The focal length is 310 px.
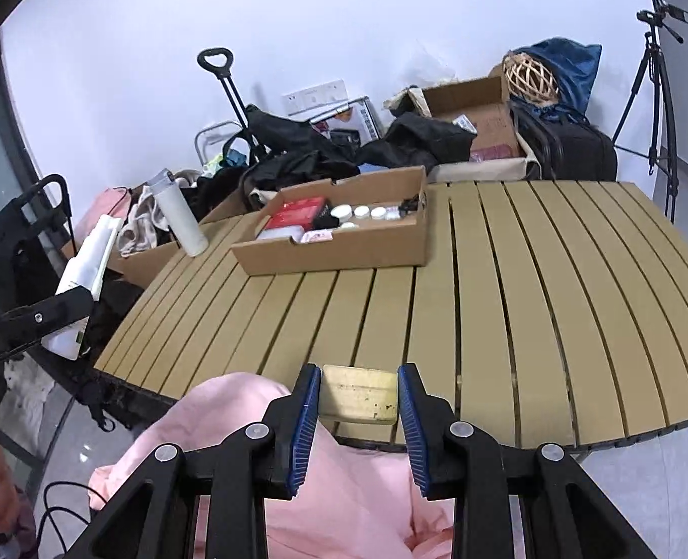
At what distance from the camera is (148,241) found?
884mm

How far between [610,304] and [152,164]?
1771 millimetres

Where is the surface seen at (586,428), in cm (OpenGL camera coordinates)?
(21.6, -13.2, -18.9)

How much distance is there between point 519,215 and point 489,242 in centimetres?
9.6

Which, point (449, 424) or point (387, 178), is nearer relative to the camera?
point (449, 424)

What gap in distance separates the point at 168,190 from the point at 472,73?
0.96 m

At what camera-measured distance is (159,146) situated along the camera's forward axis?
4.019 feet

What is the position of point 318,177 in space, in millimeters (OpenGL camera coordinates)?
(-65, 258, -749)

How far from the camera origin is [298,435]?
0.07 metres

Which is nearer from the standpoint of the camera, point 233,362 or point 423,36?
point 233,362

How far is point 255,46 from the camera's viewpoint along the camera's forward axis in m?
0.89

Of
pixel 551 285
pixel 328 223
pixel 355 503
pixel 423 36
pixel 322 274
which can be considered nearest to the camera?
pixel 355 503

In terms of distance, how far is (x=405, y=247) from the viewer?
0.41m

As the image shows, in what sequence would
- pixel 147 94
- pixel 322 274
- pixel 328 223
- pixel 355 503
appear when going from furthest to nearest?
pixel 147 94 → pixel 328 223 → pixel 322 274 → pixel 355 503

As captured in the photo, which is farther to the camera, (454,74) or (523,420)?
(454,74)

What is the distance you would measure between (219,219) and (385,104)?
2.042 ft

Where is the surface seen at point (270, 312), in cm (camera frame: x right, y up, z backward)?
(-10.7, -4.7, -43.8)

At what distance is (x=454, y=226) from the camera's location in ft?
1.57

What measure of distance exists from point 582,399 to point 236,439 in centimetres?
29.8

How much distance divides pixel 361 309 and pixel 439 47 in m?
0.94

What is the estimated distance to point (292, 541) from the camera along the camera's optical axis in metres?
0.14

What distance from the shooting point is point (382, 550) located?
0.437ft

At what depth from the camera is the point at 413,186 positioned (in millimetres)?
549
